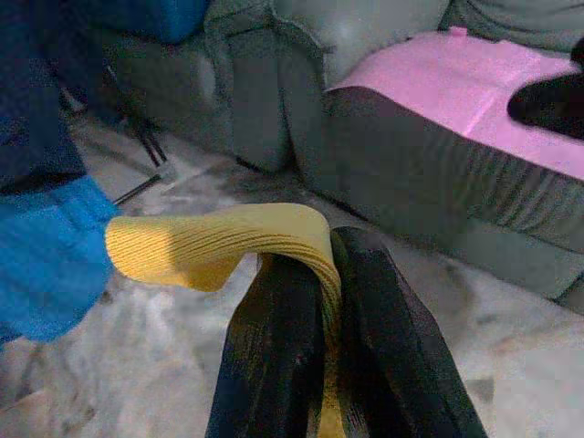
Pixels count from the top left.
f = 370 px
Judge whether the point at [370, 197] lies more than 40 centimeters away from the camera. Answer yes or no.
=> Yes.
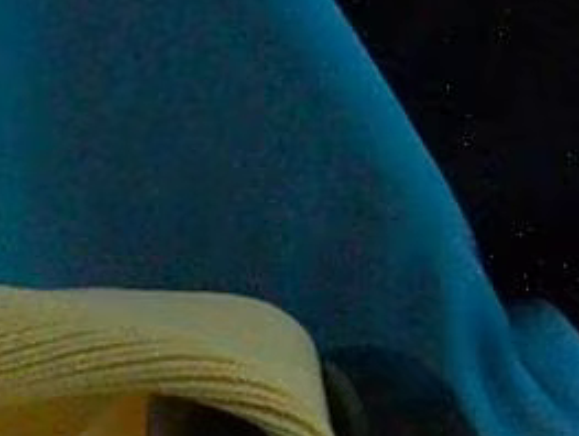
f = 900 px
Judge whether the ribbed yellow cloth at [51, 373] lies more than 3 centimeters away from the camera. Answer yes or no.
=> Yes.
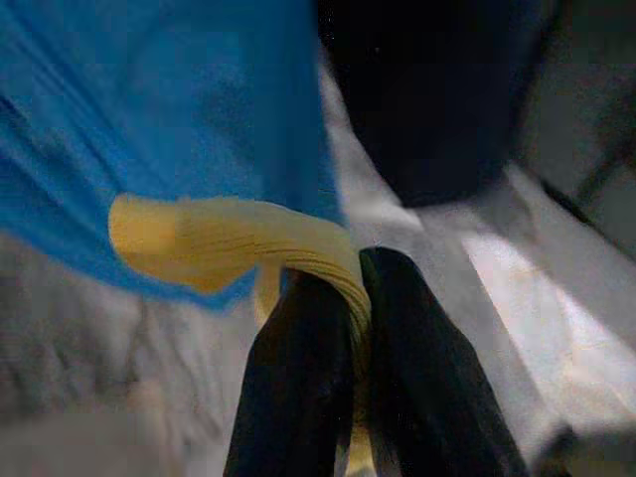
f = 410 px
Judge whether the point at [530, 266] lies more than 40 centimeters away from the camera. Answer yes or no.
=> Yes.
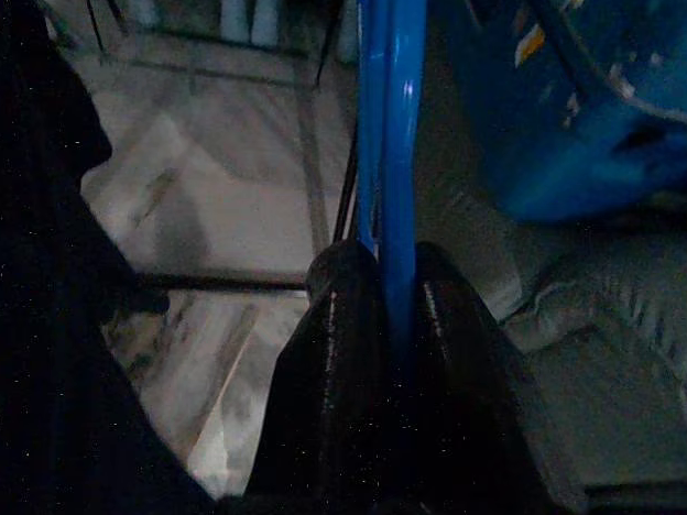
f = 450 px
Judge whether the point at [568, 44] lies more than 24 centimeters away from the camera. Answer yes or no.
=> Yes.
